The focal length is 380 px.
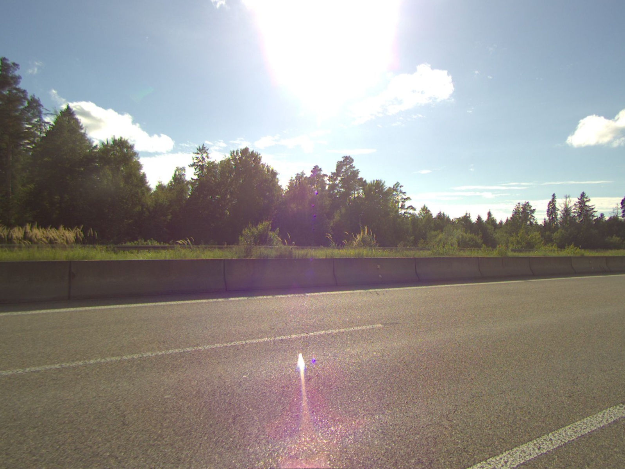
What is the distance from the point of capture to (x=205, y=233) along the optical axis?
5471cm

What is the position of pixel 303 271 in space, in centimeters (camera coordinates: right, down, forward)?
(-27, 108, 1153)

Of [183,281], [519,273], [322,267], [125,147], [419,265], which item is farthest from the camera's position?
[125,147]

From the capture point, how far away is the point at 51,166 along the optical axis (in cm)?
5056

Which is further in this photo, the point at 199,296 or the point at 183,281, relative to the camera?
the point at 183,281

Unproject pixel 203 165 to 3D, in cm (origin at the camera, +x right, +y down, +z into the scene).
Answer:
(-1865, -1128, 6607)

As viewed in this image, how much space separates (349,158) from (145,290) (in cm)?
7278

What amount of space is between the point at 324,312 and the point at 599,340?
14.5 ft

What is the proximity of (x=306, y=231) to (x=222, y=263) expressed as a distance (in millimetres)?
45322

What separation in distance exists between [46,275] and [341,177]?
7118cm

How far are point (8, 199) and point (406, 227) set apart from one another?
64.7 meters

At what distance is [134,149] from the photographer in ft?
189

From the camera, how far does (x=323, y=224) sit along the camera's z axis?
55.7 meters

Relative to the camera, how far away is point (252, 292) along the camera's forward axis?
9432mm

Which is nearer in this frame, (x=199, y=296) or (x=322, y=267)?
(x=199, y=296)

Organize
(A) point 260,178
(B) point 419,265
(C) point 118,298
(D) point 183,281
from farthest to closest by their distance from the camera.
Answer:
1. (A) point 260,178
2. (B) point 419,265
3. (D) point 183,281
4. (C) point 118,298

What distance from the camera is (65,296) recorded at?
27.2 feet

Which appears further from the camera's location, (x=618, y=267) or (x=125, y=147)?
(x=125, y=147)

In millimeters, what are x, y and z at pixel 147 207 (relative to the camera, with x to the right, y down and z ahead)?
(-24497, -3812, 57248)

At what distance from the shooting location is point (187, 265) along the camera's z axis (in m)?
9.87

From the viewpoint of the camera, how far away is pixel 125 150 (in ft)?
181

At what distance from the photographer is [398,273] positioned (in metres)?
13.4

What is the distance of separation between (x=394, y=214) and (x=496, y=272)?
61315 mm
